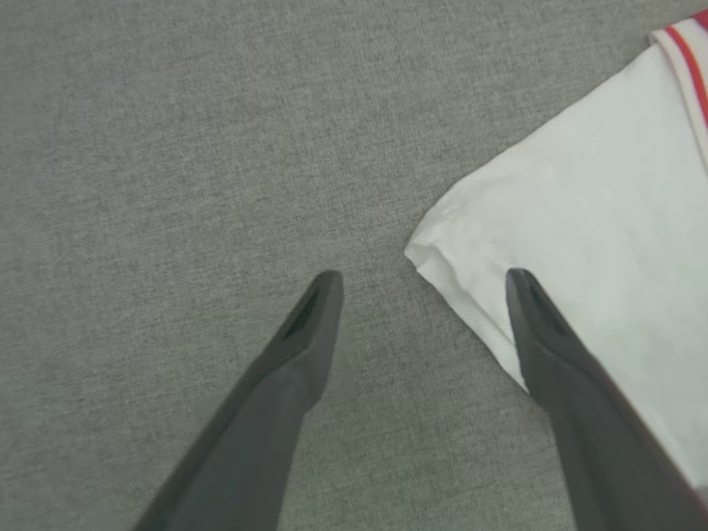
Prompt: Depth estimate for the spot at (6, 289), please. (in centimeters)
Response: Roughly 14.5 cm from the viewpoint.

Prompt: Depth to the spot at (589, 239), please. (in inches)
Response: Approximately 5.1 in.

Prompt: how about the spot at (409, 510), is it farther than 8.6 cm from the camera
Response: Yes.

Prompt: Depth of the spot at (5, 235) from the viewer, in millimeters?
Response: Maybe 145 mm.

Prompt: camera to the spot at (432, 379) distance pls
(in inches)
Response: Approximately 5.3 in.

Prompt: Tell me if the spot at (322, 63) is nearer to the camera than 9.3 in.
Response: Yes.

